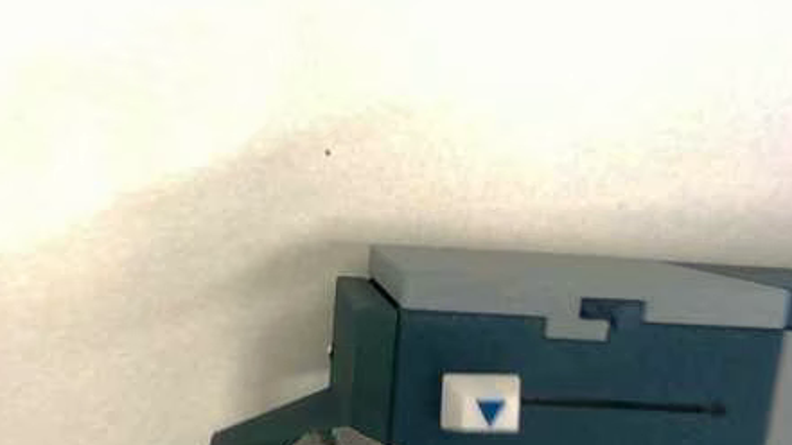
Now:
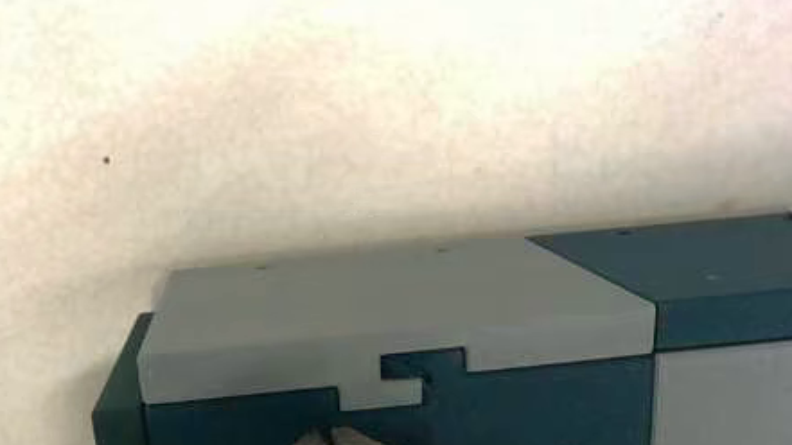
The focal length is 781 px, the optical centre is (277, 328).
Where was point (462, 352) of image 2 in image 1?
[641, 305]
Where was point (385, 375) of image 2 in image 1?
[582, 314]
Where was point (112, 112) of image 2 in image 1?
[339, 115]
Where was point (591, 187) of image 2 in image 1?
[709, 233]
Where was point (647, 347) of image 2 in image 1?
[780, 323]
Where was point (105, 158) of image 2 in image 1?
[326, 151]
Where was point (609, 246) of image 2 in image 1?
[735, 270]
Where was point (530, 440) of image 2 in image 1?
[682, 384]
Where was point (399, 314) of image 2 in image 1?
[590, 277]
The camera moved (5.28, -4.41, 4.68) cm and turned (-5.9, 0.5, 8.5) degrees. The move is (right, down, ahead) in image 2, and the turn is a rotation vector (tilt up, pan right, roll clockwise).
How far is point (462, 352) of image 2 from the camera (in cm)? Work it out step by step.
Match in image 1: (641, 305)
Lens distortion: small
Without the rotation = (641, 305) rotated by (5.9, -0.5, -8.5) degrees = (624, 171)
Parallax in y = 171 - 352 = -181 px
Pixels from centre = 171 - 328 = -157 px
Depth = (focal length * move down - pixels from centre * move ahead) / parallax = (781 * (-4.41) - (-157) * 4.68) / (-181) = (-3444.21 - (-734.76)) / (-181) = -2709.45 / (-181) = 15.0 cm
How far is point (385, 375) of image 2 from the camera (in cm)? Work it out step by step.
Match in image 1: (582, 314)
Lens distortion: small
Without the rotation = (582, 314) rotated by (5.9, -0.5, -8.5) degrees = (566, 189)
Parallax in y = 189 - 375 = -186 px
Pixels from centre = 189 - 328 = -139 px
Depth = (focal length * move down - pixels from centre * move ahead) / parallax = (781 * (-4.41) - (-139) * 4.68) / (-186) = (-3444.21 - (-650.52)) / (-186) = -2793.69 / (-186) = 15.0 cm
